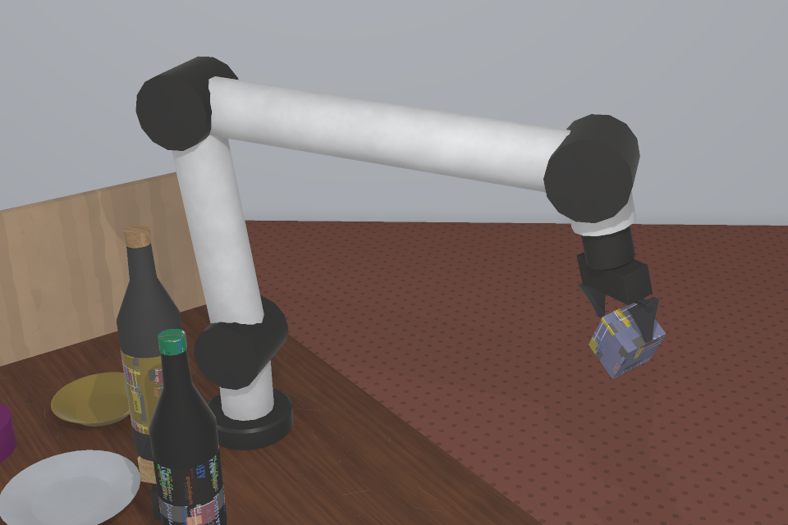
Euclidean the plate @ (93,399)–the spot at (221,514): 0.45 m
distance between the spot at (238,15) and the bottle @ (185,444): 2.80 m
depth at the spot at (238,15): 3.64 m
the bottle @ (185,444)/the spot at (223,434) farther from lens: The spot at (223,434)
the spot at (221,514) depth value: 1.17 m
